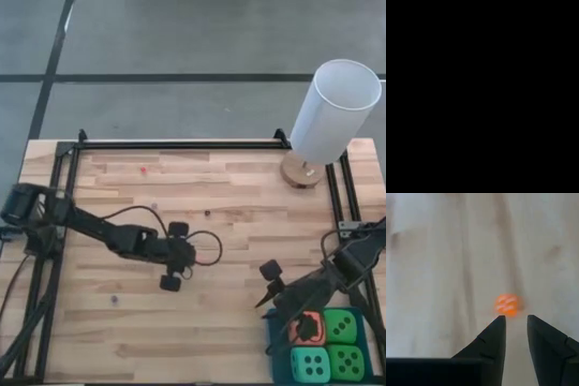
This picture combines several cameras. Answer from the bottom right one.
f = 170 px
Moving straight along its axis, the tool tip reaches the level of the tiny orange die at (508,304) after 3.0 cm.
